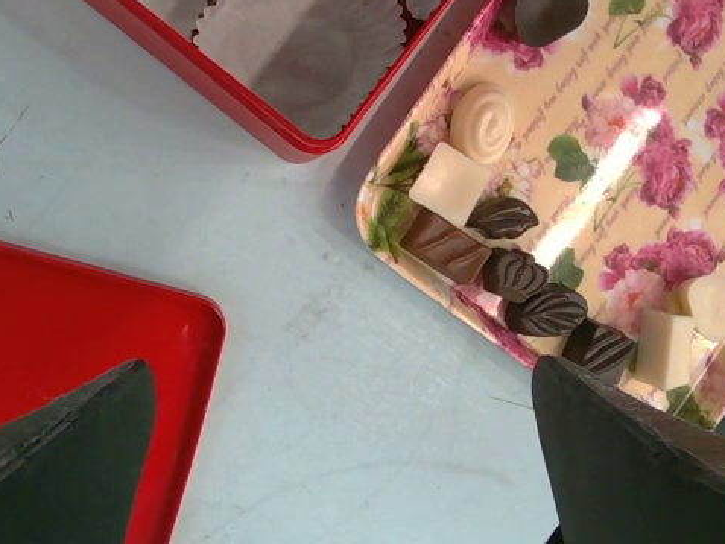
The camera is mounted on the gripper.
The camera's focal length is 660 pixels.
Q1. pixel (280, 449) further than 20 cm from cam
Reply YES or NO.
A1. YES

Q2. Distance from camera: which is greater, pixel (55, 128) or pixel (602, 290)?
A2. pixel (602, 290)

Q3. So how far away from us is pixel (438, 37) in this picture? Give it in centimetres. Roughly is fine.
A3. 29

Q4. From the camera, how far is pixel (613, 295)? Give it in centimetres. Roughly is fine.
A4. 32

